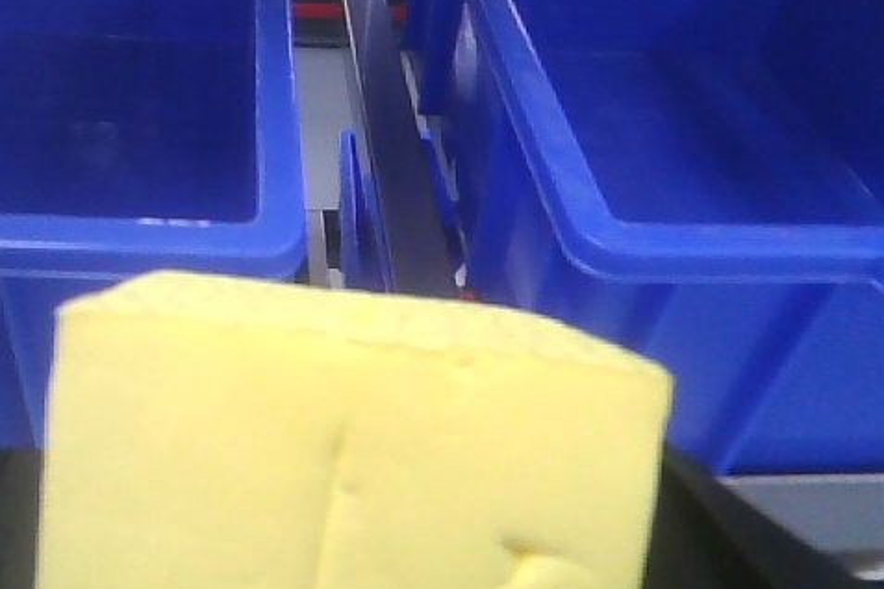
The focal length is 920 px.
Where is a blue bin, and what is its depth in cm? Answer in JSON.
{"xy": [15, 56], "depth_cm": 70.4}
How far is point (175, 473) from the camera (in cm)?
8.0
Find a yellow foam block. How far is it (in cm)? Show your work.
Pixel: (336, 510)
Endpoints: (45, 497), (646, 541)
Size in the image = √((646 - 45)² + (541 - 497)²) = 603 px
Actual size ≈ 5.5 cm
Depth = focal length × actual size / size in the image = 920 × 5.5 / 603 = 8.4 cm
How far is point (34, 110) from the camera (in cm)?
65.2
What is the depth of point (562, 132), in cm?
36.8
